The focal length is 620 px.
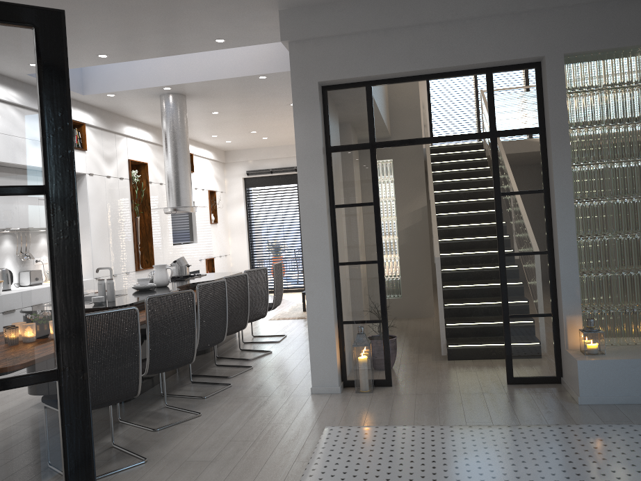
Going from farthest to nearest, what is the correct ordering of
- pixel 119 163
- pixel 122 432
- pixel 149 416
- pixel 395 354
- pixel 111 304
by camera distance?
pixel 119 163 > pixel 395 354 > pixel 111 304 > pixel 149 416 > pixel 122 432

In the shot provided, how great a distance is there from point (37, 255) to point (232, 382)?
179 inches

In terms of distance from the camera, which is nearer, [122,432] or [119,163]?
[122,432]

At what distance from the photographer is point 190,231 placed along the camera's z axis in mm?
12095

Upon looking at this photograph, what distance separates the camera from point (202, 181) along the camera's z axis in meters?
12.7

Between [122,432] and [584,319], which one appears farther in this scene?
[584,319]

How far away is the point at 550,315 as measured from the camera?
523 centimetres

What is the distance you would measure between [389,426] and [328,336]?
1.19 metres

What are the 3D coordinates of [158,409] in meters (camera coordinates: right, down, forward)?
(-1.38, 1.43, 5.23)

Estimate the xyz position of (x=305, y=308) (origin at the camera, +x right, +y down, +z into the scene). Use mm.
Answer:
(-258, 1171, 10580)

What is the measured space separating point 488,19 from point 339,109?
4.70 ft

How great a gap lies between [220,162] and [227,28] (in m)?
8.40

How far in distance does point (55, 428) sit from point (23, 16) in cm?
110

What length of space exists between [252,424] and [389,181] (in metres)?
5.43

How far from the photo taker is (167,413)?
5.08 meters

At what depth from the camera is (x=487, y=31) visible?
5055 mm

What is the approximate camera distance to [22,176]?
1613 mm

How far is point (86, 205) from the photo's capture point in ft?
27.4

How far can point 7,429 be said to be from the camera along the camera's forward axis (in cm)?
158

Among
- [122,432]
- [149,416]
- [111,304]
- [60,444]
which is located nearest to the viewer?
[60,444]

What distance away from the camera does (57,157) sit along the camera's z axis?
1652 millimetres

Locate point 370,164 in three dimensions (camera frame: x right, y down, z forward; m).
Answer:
(0.44, -0.67, 5.43)

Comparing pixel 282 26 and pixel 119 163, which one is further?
pixel 119 163
